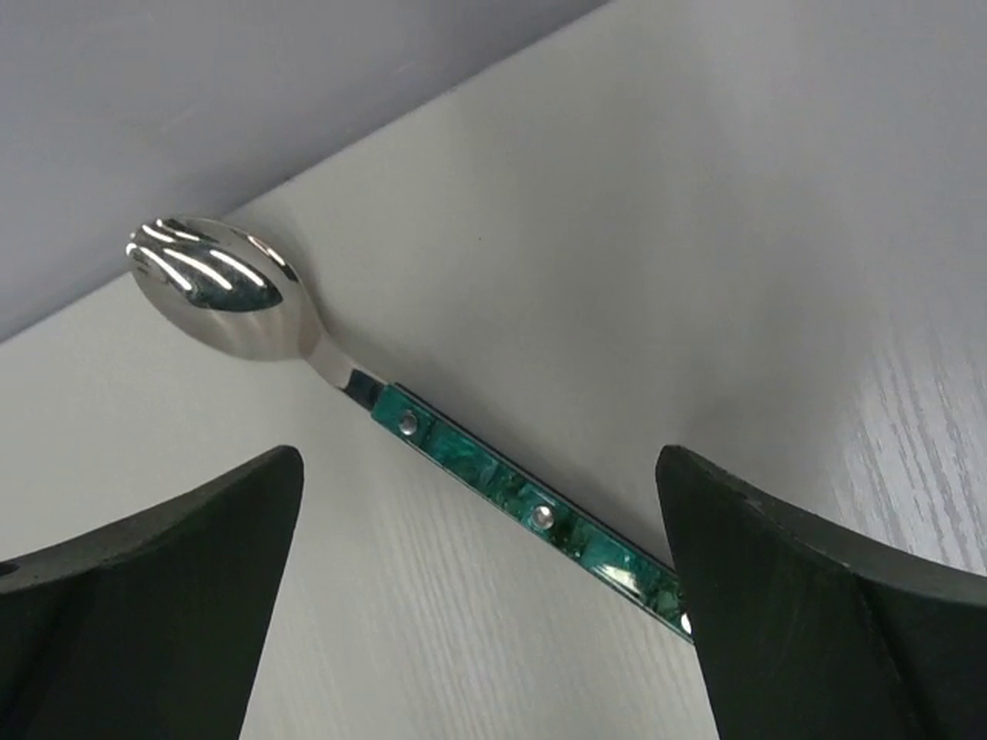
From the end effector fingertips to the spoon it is 4 inches.
